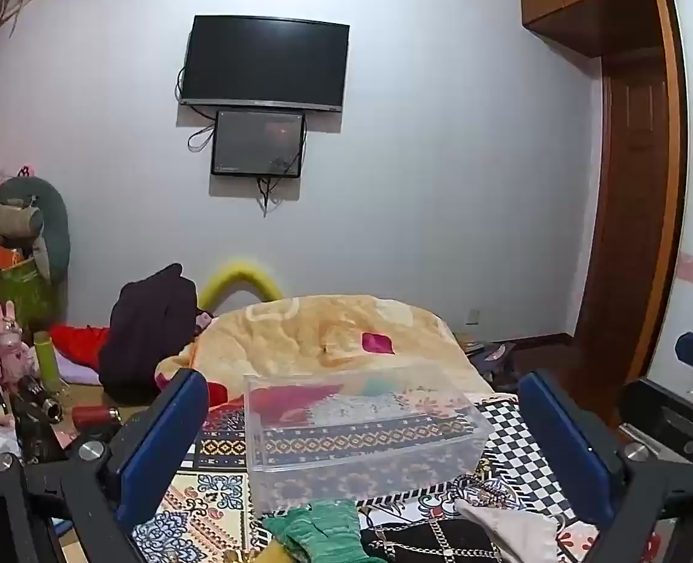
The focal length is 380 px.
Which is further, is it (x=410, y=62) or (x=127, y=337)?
(x=410, y=62)

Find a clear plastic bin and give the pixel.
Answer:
[365,432]

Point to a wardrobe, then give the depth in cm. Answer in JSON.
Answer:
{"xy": [632, 177], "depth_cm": 169.5}

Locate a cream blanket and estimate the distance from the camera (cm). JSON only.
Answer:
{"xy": [328, 335], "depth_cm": 96.3}

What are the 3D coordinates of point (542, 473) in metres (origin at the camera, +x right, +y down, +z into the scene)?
(0.235, 0.238, 0.367)

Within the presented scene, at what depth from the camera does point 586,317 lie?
212.9cm

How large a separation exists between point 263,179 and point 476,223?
1.13m

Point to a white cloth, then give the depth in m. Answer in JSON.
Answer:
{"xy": [517, 538], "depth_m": 0.238}

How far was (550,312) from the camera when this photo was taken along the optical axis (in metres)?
2.24

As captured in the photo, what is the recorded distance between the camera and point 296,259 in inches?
68.74

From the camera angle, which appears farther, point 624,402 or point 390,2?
point 390,2

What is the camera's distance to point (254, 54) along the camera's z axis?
1.38 m

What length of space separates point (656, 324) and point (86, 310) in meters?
2.55

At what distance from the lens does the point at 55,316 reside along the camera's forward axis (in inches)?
55.48

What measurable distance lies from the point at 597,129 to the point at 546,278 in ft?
3.57

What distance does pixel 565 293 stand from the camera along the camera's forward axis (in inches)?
87.81

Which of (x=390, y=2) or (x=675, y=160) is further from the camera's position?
(x=390, y=2)

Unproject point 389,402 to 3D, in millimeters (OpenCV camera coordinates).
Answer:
(56, 164, 484)

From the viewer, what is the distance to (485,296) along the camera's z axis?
2.06m

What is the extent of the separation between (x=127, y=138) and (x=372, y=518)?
1734 mm

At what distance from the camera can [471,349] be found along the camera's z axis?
1.69 metres
